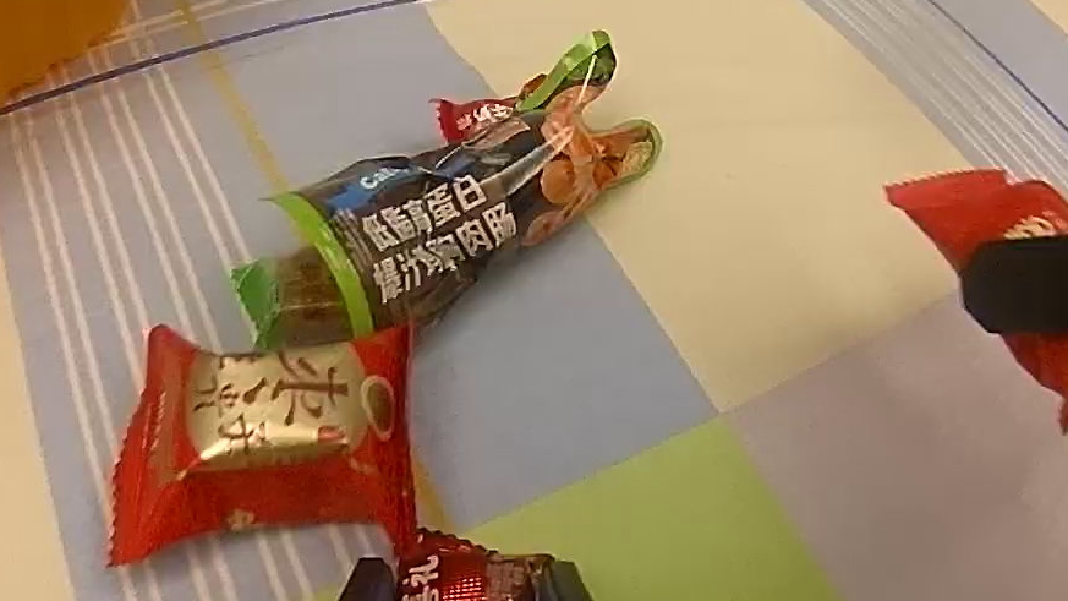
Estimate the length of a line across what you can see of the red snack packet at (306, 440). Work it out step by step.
Physical span ≈ 5.7 cm
Opposite edges: (122, 446), (406, 437)
Span in pixels = √((406 - 122)² + (446 - 437)²) = 284 px
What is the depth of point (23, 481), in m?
0.18
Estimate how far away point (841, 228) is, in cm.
25.4
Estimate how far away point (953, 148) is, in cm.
28.4
